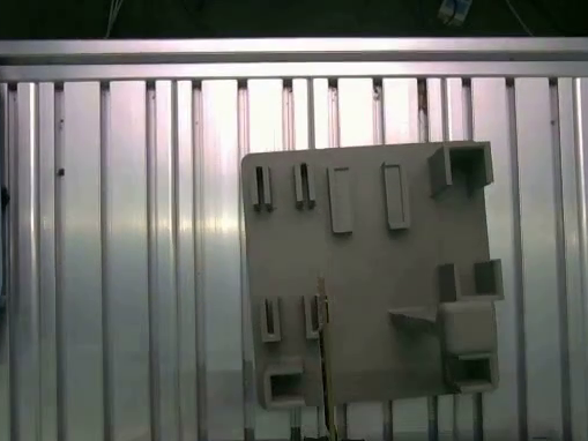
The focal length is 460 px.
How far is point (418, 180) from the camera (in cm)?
39.2
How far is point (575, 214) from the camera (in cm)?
40.3
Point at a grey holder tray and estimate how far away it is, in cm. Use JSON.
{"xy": [384, 219], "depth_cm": 38.9}
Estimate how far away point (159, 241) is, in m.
0.39
